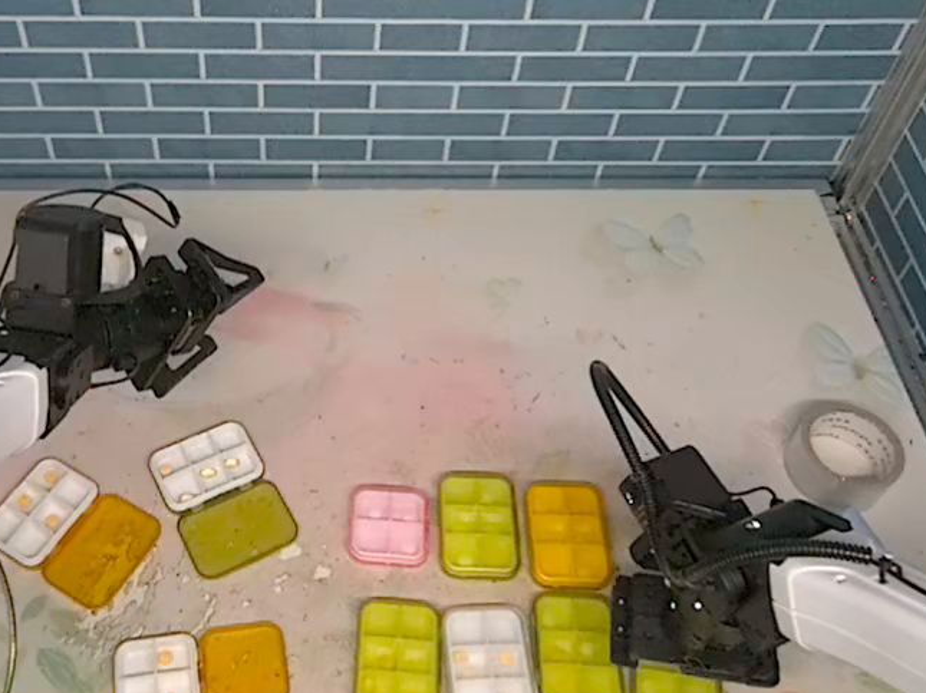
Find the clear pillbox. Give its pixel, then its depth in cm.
(487, 649), 88.0 cm
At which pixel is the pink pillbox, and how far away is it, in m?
(385, 527), 0.949 m
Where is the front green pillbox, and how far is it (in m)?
(398, 639), 0.882 m
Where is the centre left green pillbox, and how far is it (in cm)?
(230, 514), 97.2 cm
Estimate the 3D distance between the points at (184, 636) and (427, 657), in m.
0.204
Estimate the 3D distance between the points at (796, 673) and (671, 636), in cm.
16.8
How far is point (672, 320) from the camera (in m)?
1.136
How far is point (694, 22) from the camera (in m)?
1.104
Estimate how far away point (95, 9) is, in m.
1.084
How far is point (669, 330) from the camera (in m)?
1.107
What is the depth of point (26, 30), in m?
1.105
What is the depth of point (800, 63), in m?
1.144
